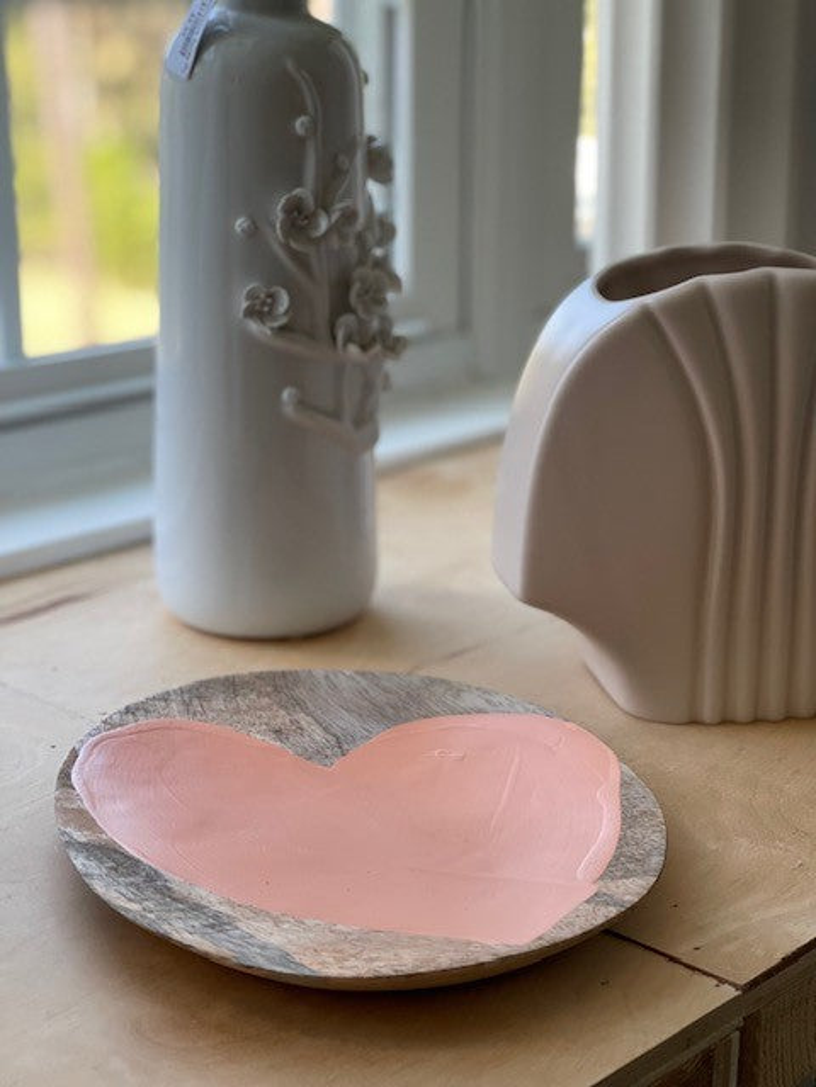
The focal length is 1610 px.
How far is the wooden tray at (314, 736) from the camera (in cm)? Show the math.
Endpoints: (57, 828), (667, 828)
True size ≈ 20.9 cm
Size in the image = 667 - 57 = 610 px
Depth = focal length · true size / size in the image = 1610 · 20.9 / 610 = 55.2 cm
